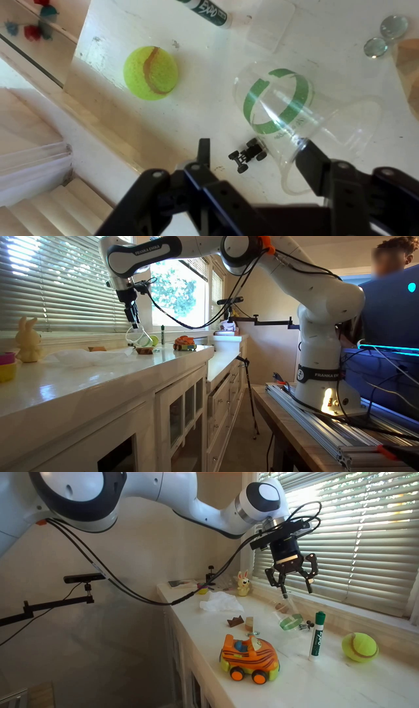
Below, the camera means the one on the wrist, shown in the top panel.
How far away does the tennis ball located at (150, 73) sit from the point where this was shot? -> About 258 mm from the camera.
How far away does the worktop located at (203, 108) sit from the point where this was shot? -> About 303 mm from the camera.
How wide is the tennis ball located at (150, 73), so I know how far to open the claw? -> Probably around 61 mm.
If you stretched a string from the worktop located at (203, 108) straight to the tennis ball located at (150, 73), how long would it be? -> Best guess: 79 mm.
